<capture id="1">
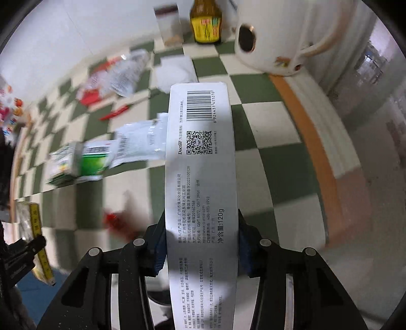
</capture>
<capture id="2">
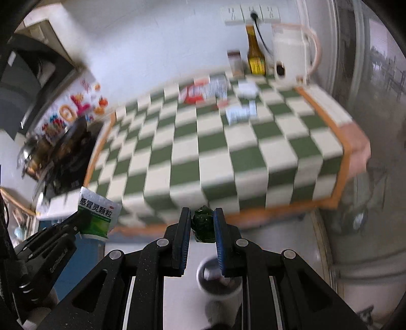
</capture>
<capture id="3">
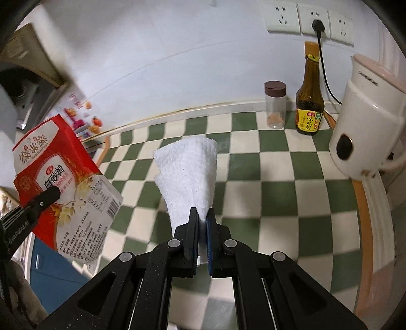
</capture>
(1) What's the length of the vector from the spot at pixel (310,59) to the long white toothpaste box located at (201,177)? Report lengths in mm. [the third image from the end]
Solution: 478 mm
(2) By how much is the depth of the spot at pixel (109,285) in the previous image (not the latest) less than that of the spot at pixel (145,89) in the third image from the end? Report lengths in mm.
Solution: 211 mm
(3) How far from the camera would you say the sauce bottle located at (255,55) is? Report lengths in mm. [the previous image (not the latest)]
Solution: 481 mm
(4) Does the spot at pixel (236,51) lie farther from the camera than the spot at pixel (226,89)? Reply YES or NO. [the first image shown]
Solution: YES
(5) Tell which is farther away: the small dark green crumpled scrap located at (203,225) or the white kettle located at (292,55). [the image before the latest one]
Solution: the white kettle
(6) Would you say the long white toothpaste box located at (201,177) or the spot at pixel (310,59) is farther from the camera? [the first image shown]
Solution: the spot at pixel (310,59)
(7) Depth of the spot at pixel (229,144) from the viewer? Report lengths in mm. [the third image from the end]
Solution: 100 mm
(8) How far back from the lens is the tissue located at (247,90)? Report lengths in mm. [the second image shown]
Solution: 504 mm
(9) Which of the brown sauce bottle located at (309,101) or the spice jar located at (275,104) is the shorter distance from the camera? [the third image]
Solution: the brown sauce bottle
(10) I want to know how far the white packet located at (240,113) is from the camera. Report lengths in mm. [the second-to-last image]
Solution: 450 mm
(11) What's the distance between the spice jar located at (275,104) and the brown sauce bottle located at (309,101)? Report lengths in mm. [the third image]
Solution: 92 mm
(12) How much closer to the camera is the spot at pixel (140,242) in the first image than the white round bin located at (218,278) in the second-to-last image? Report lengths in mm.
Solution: 717 mm
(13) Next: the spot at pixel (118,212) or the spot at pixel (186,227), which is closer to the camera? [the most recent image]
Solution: the spot at pixel (186,227)
